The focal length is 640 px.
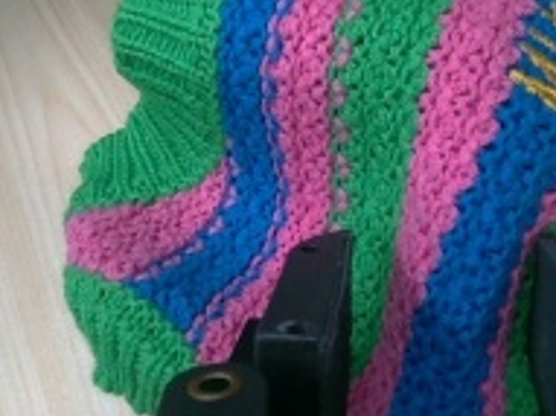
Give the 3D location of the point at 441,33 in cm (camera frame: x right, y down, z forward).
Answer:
(2.8, -2.9, 10.5)

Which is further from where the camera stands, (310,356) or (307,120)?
(307,120)

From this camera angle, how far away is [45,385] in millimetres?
180

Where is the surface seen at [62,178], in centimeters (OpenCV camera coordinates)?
(-6.4, -0.9, 20.6)

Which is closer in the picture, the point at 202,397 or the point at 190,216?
the point at 202,397

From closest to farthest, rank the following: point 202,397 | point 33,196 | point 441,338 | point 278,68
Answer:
point 202,397 < point 441,338 < point 278,68 < point 33,196

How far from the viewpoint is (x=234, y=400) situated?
0.065 m

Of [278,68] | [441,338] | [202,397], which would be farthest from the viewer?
[278,68]

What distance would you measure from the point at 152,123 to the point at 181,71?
1.23 inches

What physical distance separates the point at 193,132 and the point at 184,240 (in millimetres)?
22

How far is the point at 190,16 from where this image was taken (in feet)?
0.370

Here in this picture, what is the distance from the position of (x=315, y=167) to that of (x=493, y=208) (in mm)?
33

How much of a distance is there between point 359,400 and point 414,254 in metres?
0.024

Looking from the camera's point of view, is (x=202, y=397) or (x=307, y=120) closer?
(x=202, y=397)

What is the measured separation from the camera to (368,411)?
0.302 ft

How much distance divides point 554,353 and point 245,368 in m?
0.040

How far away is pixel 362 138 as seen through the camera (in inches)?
3.90

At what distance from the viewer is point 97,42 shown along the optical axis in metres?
0.223

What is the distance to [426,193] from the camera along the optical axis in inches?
3.71

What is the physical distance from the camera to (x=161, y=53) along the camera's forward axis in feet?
0.396

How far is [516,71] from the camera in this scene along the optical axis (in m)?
0.104

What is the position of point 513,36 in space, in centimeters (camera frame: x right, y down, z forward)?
(4.1, -3.0, 10.6)
